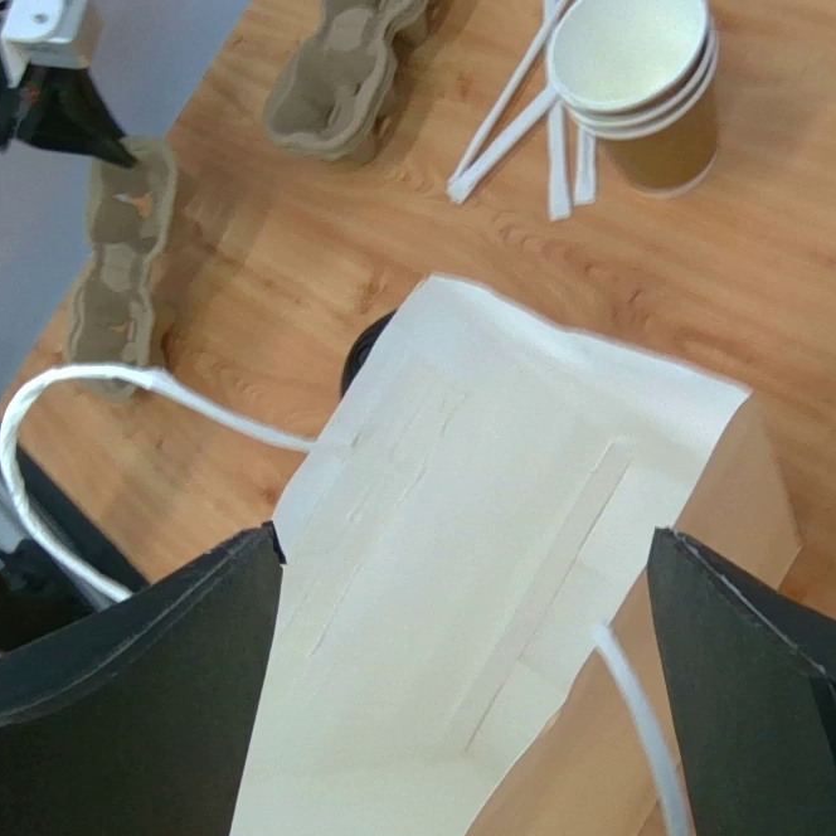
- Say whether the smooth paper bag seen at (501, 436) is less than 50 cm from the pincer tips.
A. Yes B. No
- A
